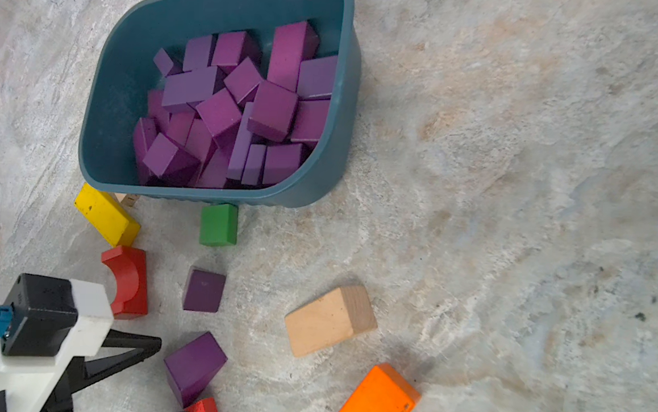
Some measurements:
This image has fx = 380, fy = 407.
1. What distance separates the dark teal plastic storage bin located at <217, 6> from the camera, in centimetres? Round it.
Maybe 31 centimetres.
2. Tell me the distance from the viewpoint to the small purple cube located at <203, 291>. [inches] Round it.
The depth is 12 inches.
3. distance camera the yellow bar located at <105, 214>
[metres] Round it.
Estimated at 0.37 metres.
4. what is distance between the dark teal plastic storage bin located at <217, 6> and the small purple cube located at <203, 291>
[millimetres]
217 millimetres
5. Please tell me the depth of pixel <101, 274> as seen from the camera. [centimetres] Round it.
Maybe 38 centimetres.
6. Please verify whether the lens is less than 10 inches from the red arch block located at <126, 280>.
no
